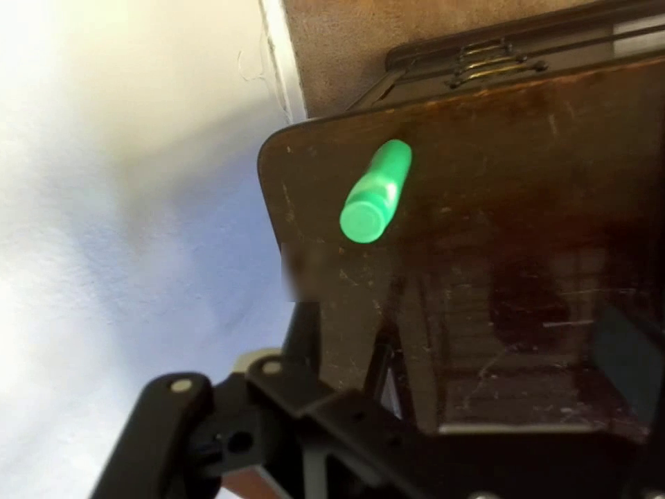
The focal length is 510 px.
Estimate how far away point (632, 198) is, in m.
0.31
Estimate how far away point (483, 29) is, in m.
0.89
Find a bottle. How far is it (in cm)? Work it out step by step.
Location: (377, 188)
Edge pixels: (358, 181), (398, 201)
Apparent span = sqrt((398 - 358)**2 + (201 - 181)**2) = 45 px
True span ~ 2.3 cm
Distance from the camera = focal length * true span / apparent span = 510 * 2.3 / 45 = 26.1 cm
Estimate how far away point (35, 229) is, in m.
0.45
